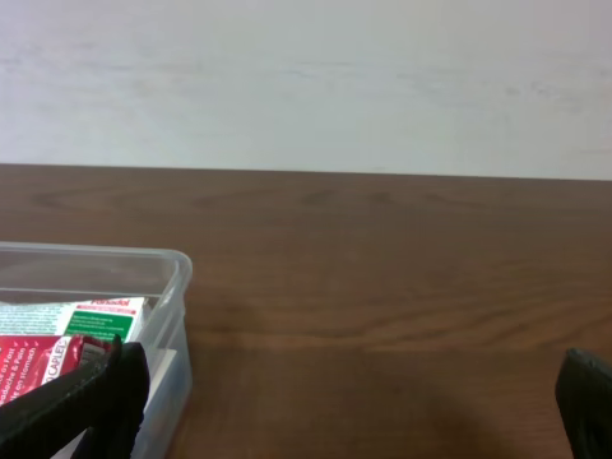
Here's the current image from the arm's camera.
Q: How distant is the container at <14, 273> from the gripper fingertips? Answer in a sentence.
A: From the end effector fingertips to the container at <14, 273> it is 26.0 cm.
